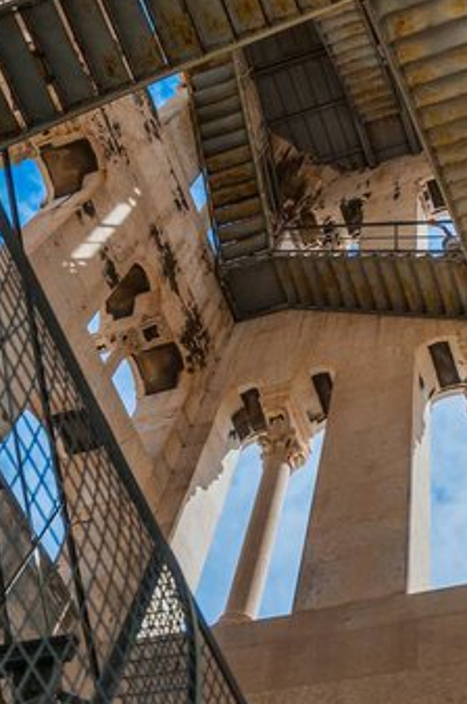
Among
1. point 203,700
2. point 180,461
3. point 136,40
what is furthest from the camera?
point 180,461

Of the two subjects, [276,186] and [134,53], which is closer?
[134,53]

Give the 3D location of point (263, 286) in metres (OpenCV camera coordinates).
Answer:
(0.59, -1.28, 18.00)

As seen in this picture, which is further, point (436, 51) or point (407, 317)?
point (407, 317)

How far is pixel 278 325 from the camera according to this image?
17.4 metres

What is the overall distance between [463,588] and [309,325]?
833cm

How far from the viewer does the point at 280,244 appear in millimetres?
19127

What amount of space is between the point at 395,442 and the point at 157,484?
11.7ft

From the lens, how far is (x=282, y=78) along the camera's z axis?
25892 millimetres

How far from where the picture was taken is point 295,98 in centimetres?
2604

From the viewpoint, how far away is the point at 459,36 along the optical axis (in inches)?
488

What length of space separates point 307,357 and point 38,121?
702cm

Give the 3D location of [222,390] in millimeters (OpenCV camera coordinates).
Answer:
(-192, 658, 15870)

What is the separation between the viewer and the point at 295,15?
408 inches

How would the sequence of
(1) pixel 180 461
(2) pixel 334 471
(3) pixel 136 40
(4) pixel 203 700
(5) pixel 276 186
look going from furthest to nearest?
(5) pixel 276 186 → (1) pixel 180 461 → (2) pixel 334 471 → (3) pixel 136 40 → (4) pixel 203 700

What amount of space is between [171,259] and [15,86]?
6.78m

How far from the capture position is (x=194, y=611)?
4.80 metres

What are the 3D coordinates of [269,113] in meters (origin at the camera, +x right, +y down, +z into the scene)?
(1.05, -6.85, 26.34)

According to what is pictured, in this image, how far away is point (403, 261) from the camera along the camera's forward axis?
15.2 meters

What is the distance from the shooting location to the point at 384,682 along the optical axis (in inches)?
320

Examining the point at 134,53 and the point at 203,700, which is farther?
the point at 134,53

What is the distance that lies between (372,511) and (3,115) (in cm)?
609

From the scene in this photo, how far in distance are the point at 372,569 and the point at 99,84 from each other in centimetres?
602
